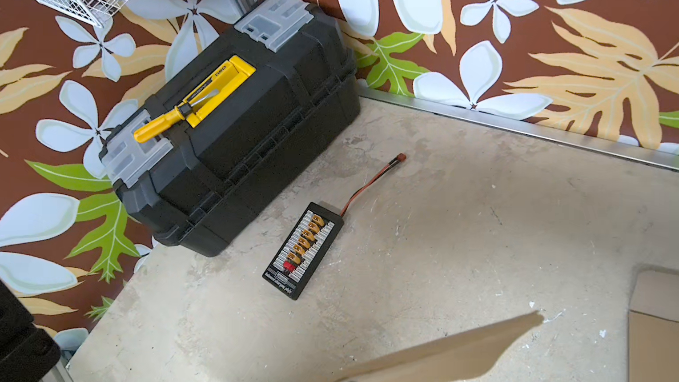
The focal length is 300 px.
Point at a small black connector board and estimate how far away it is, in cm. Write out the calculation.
Pixel: (298, 257)
Edge pixels: (278, 288), (328, 210)
Size in the image = sqrt((328 - 278)^2 + (288 - 210)^2) = 93 px
Actual size ≈ 14.0 cm
Distance from the camera = focal length * actual size / size in the image = 300 * 14.0 / 93 = 45.2 cm
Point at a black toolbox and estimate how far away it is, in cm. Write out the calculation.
Pixel: (197, 181)
Edge pixels: (137, 220), (336, 23)
Size in the image = sqrt((336 - 137)^2 + (220 - 23)^2) = 280 px
Actual size ≈ 38.8 cm
Distance from the camera = focal length * actual size / size in the image = 300 * 38.8 / 280 = 41.6 cm
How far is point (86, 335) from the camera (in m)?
0.611
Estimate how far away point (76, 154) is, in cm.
49.3
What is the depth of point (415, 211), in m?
0.466
